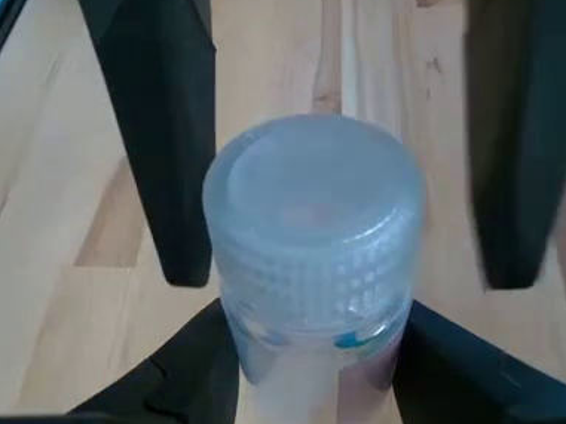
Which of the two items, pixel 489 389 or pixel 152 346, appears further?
pixel 152 346

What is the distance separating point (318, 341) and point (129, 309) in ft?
0.51

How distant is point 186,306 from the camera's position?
0.21 meters

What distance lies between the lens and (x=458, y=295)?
194 mm

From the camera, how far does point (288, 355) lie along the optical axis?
76mm

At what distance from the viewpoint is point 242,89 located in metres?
0.28

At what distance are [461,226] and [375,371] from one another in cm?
14.5

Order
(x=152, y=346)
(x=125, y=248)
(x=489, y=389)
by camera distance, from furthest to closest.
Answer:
(x=125, y=248) → (x=152, y=346) → (x=489, y=389)

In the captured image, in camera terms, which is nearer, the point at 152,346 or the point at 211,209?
the point at 211,209

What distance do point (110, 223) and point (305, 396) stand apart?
17.8 cm

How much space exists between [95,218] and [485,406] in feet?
0.70

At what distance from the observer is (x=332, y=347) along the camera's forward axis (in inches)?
2.89

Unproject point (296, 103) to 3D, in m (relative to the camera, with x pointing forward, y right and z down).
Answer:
(0.264, 0.007, -0.059)

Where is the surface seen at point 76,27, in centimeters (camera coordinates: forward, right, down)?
(32.8, -14.1, -12.6)

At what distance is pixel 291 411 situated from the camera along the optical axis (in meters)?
0.09

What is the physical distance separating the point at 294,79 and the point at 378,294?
0.22m

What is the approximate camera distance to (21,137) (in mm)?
276

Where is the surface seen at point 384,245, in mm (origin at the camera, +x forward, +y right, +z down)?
(64, 13, 4)

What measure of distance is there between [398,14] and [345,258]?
26.9 cm

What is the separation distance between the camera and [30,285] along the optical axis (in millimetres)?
221

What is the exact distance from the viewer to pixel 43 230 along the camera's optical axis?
0.779 ft

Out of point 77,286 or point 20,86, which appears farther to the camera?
point 20,86

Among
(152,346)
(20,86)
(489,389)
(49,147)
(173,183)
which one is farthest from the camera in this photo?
(20,86)
